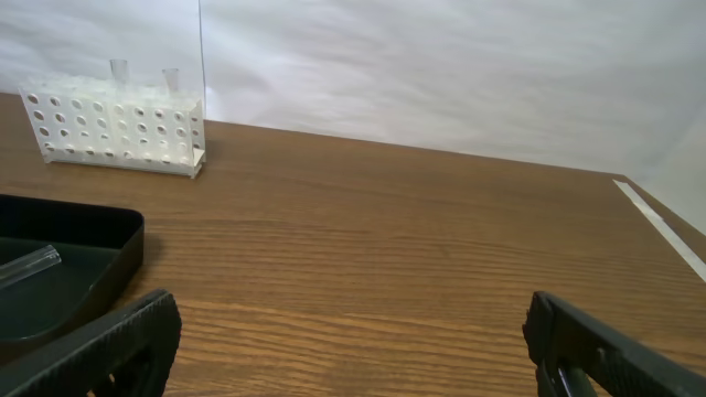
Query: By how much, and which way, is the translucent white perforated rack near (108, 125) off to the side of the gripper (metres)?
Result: left by 0.301 m
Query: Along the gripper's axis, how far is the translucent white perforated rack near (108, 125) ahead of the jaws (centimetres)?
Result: approx. 30.5 cm
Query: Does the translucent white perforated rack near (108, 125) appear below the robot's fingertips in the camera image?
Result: no
